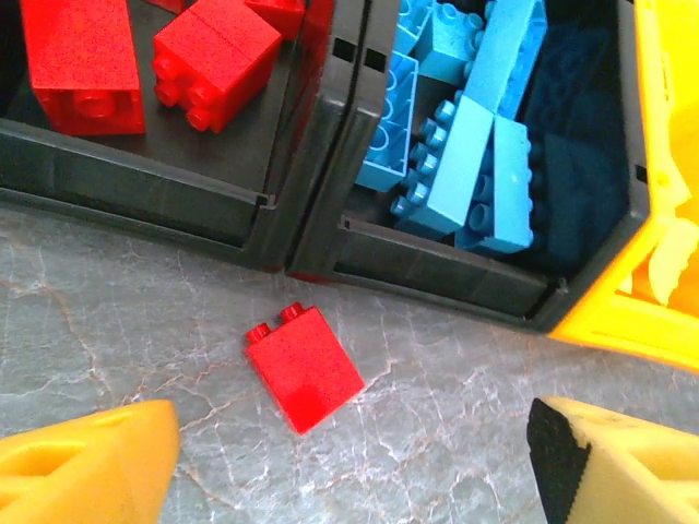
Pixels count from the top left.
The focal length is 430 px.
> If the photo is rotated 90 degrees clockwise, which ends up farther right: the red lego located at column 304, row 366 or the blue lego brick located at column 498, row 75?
the blue lego brick
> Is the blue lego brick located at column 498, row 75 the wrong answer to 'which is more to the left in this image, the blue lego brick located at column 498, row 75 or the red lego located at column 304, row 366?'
yes
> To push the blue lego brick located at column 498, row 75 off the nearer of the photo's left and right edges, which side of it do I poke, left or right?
left
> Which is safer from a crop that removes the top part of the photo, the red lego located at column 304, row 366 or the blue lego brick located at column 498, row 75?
the red lego
